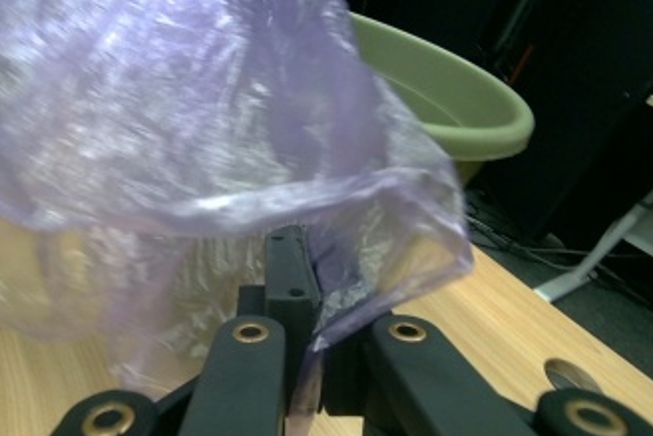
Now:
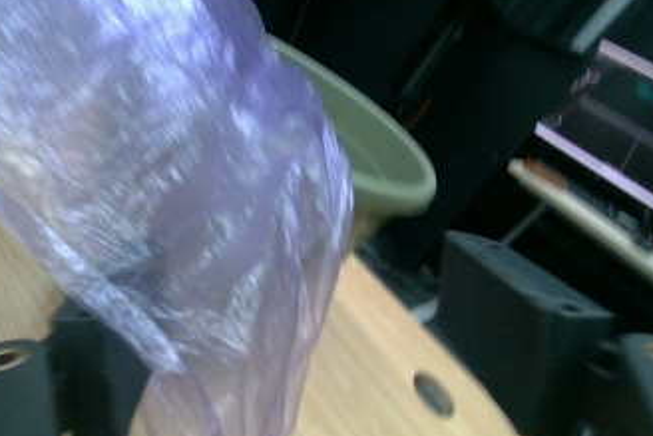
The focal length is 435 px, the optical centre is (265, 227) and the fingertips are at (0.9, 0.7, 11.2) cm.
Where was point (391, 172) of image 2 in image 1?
[475, 119]
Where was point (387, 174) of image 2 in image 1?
[470, 122]
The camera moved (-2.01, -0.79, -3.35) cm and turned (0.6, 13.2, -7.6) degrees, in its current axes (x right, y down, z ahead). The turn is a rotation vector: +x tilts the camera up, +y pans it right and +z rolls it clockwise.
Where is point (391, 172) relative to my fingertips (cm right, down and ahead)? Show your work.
Same point in image 1: (475, 119)
Lens distortion: small
Without the rotation = (475, 119) rotated by (-0.6, -13.2, 7.6) degrees = (373, 152)
Disparity in y = 152 - 172 = -20 px
Pixels from centre = 152 - 227 = -75 px
Depth = (focal length × move down - pixels from centre × move ahead) / disparity = (435 × (-0.79) - (-75) × (-3.35)) / (-20) = (-343.65 - 251.25) / (-20) = -594.9 / (-20) = 29.7 cm
Right of the camera = (x - centre x) × depth / focal length = (391 - 265) × 29.7 / 435 = 8.6 cm
Down from the camera = (y - centre y) × depth / focal length = (172 - 227) × 29.7 / 435 = -3.8 cm
Offset = (right, down, depth) - fingertips = (8.6, -3.8, 29.7) - (0.9, 0.7, 11.2) = (7.7, -4.5, 18.5) cm
Between the fingers? no
